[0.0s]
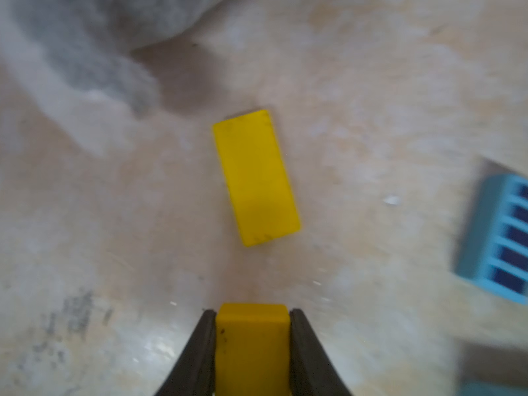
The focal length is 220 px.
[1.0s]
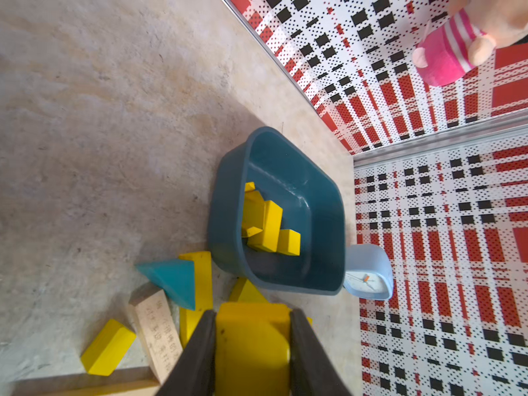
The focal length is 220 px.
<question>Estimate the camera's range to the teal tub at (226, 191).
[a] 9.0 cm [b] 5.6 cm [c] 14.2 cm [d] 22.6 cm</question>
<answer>d</answer>
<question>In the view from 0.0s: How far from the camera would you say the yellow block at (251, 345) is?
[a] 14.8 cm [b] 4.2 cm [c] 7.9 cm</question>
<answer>c</answer>
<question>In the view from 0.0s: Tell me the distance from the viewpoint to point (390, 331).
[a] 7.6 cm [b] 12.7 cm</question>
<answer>b</answer>
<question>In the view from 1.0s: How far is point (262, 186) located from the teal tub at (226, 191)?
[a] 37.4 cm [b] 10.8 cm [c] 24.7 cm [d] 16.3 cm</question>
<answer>b</answer>
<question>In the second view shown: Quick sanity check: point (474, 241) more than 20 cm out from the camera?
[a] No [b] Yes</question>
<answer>b</answer>
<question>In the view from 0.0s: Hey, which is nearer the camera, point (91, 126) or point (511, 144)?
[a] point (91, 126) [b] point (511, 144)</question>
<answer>a</answer>
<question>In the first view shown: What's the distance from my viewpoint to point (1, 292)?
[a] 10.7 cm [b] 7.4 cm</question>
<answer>a</answer>
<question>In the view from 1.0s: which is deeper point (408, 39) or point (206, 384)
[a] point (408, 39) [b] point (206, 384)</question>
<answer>a</answer>
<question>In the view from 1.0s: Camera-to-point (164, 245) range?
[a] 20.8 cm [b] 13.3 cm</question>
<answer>a</answer>
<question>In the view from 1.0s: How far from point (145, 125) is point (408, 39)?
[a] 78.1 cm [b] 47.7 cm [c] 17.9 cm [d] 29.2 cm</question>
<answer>b</answer>
